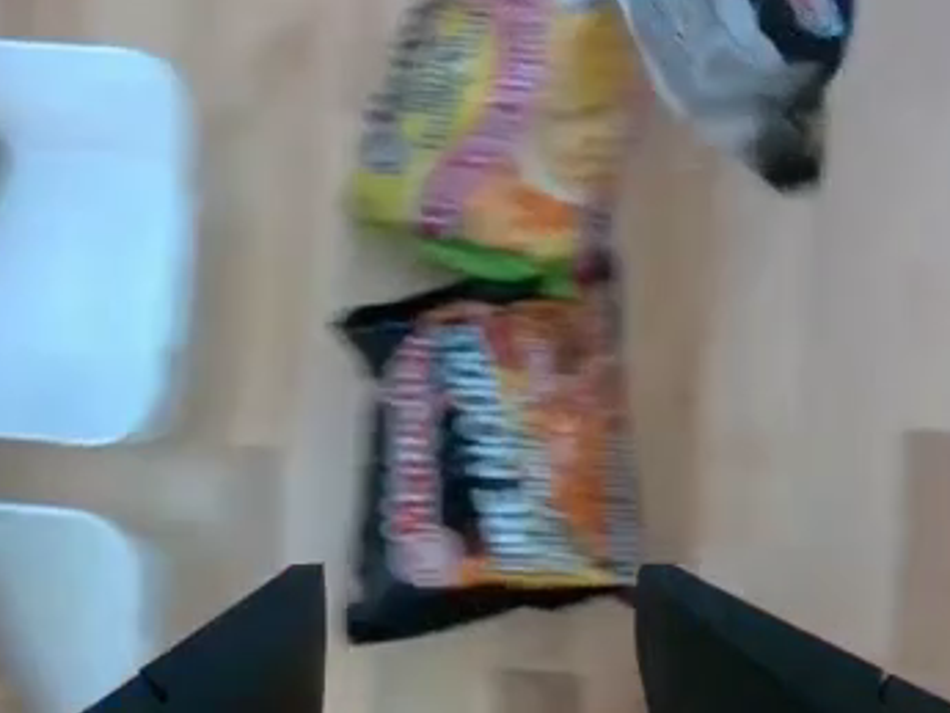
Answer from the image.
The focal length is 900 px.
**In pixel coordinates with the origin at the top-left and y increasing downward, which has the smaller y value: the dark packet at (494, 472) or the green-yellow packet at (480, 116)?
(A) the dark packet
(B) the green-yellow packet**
(B)

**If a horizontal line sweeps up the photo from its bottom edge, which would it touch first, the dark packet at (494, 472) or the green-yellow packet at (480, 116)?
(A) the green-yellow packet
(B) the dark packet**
(B)

